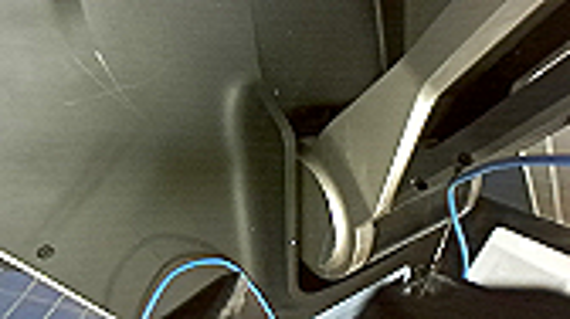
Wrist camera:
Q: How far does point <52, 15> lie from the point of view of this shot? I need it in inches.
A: Maybe 7.4 in.
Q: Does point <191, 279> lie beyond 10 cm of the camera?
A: yes
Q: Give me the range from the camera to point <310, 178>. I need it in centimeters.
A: I'd estimate 24.2 cm.
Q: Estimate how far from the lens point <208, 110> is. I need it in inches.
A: About 9.5 in from the camera.
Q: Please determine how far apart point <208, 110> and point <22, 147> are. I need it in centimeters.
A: It's about 12.1 cm.
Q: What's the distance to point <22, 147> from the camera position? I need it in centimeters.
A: Roughly 18.7 cm from the viewpoint.
